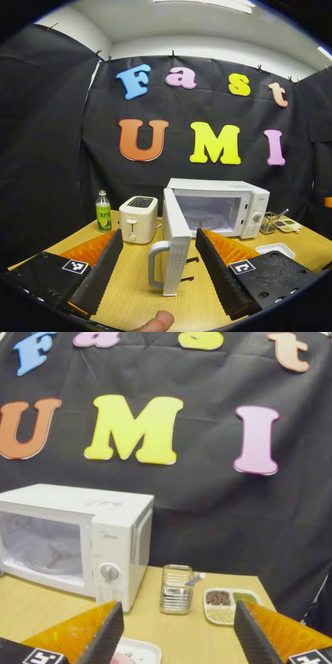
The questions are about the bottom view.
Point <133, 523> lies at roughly 428 millimetres from the camera.
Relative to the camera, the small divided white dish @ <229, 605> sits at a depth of 502 millimetres.
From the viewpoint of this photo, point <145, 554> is 613 millimetres away.
